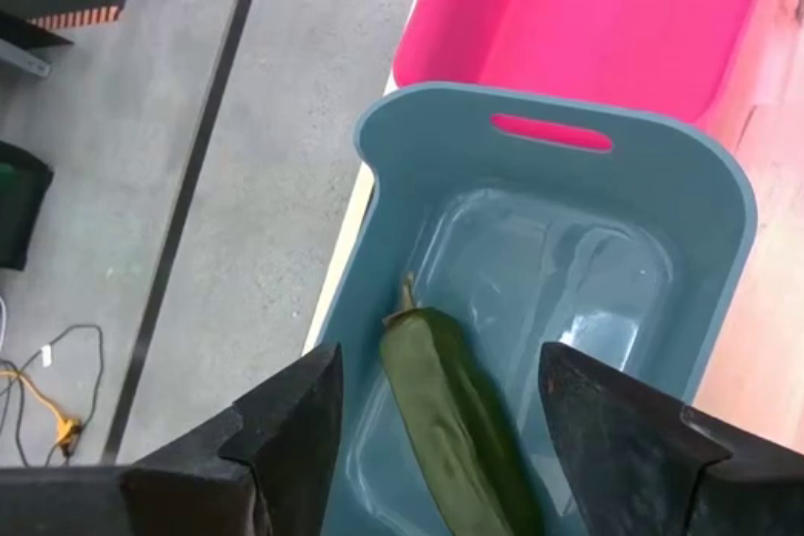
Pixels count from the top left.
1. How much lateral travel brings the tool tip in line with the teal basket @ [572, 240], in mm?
71 mm to the right
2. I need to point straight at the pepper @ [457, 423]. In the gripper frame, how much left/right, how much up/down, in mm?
16 mm to the right, then 72 mm down
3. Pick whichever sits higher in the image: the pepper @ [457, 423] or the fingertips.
The fingertips
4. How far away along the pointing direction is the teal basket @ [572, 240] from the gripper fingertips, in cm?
About 12.5 cm
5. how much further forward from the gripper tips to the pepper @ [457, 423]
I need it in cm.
About 8.0 cm
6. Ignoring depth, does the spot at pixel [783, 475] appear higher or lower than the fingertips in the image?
Lower
